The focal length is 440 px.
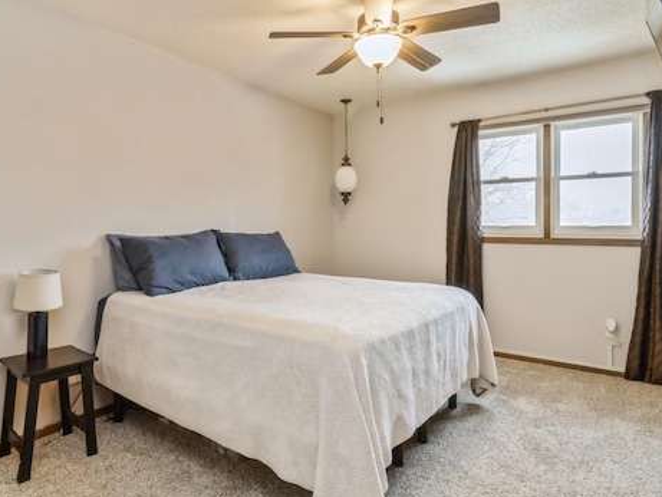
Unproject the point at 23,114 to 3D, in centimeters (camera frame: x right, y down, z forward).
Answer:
(-169, -74, 225)

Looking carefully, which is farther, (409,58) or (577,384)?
(577,384)

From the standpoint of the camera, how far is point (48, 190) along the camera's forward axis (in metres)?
2.37

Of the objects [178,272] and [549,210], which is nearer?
[178,272]

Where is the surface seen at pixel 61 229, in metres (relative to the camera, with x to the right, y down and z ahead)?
(-1.60, -0.11, 2.44)

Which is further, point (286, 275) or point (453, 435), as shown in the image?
point (286, 275)

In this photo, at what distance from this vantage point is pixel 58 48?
2.40m

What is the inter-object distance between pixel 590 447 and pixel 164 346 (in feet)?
7.52

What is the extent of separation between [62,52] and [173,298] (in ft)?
5.16

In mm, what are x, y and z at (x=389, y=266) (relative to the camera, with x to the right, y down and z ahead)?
(580, 187, 4638)

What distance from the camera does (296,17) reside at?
2620 mm

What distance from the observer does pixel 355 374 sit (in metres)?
1.62

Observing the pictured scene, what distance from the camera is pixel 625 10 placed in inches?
110

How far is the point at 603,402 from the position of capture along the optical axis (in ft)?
10.1

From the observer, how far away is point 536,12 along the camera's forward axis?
2.74 meters

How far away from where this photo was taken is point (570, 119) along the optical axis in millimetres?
3791

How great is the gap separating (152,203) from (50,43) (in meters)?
1.11

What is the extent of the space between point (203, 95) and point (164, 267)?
1.50 metres

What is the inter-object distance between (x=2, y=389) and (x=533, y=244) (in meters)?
3.96

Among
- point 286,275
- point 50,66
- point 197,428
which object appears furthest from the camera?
point 286,275

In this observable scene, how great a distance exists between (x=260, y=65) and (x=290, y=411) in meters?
2.68

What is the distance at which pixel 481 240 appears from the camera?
4127 millimetres

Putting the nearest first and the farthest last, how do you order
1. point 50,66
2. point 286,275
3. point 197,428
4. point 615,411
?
point 197,428 < point 50,66 < point 615,411 < point 286,275
